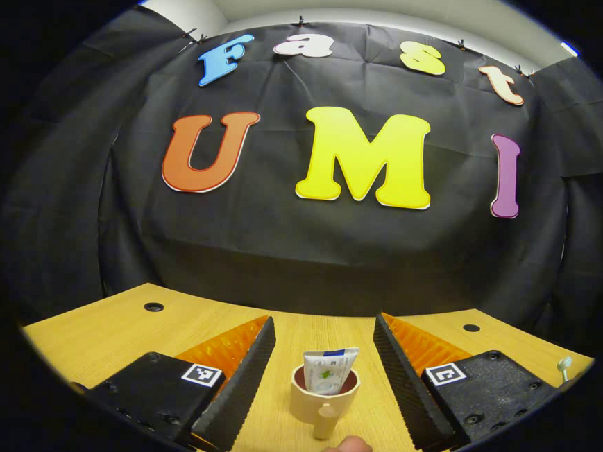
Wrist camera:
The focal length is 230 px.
More than 34 cm between the camera and the spot at pixel (456, 233)?
=> yes
Guess how far the spot at pixel (239, 211) is from the lens. Measure in cm. Digits only.
=> 52.1
Tell me the distance from the viewpoint to the spot at pixel (295, 285). Measure in cm. Digits only.
=> 51.2
Tell me how far into the scene the spot at pixel (329, 370) sits, measured from the camera. Measure in cm. Digits only.
=> 15.5
does the spot at pixel (337, 358) sit closer to the lens than the spot at pixel (187, 344) does
=> yes
Estimate the distance from the camera to the spot at pixel (222, 261). Measure in cm. Digits only.
=> 51.9
